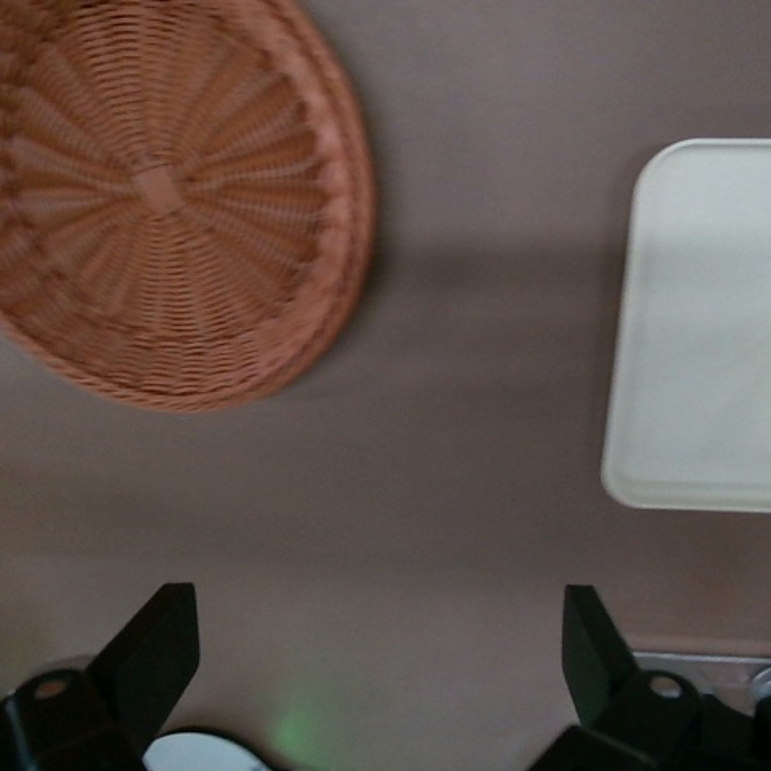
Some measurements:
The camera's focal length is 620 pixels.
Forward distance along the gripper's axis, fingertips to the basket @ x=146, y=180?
28.2 cm.
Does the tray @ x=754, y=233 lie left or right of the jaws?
Right.
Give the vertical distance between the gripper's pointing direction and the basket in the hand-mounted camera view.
15.1 cm up.
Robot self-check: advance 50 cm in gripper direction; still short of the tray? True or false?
False.
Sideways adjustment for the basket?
17.7 cm left.
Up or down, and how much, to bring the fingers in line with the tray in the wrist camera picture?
11.5 cm up.
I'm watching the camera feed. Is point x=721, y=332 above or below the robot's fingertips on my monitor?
Above.
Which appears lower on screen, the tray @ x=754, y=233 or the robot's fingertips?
The robot's fingertips.
